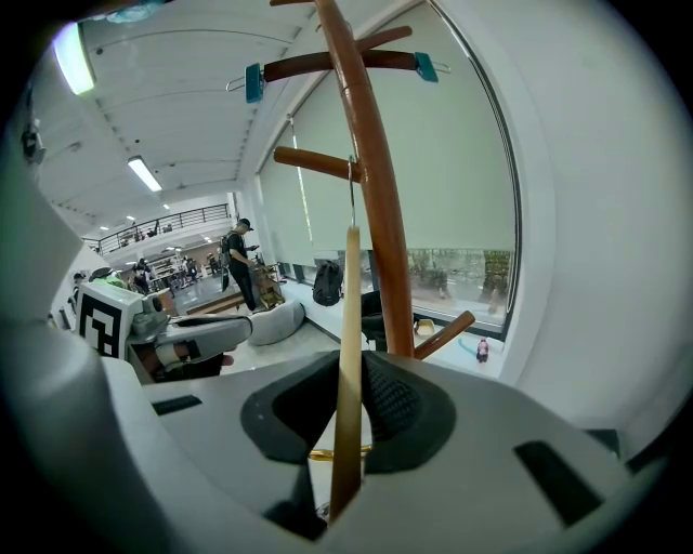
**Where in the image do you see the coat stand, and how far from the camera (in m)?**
(375, 218), 0.14 m

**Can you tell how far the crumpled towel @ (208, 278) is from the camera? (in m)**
Crumpled towel not visible

